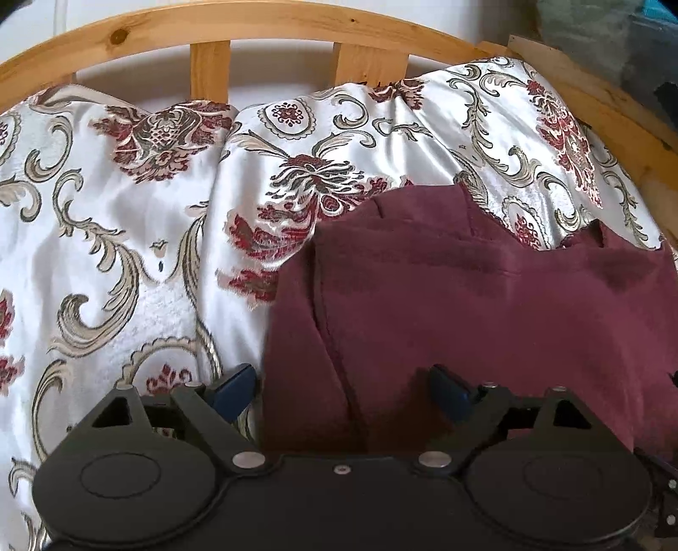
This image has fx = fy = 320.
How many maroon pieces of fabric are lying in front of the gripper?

Just one.

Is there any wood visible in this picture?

Yes, there is a light-colored wooden frame along the top.

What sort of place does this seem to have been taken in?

On a bed or cushioned seat indoors.

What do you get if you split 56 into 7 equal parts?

Each part is 8.

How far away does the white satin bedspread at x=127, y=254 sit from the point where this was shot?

17.9 centimetres

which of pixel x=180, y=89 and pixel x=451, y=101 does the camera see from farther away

pixel x=451, y=101

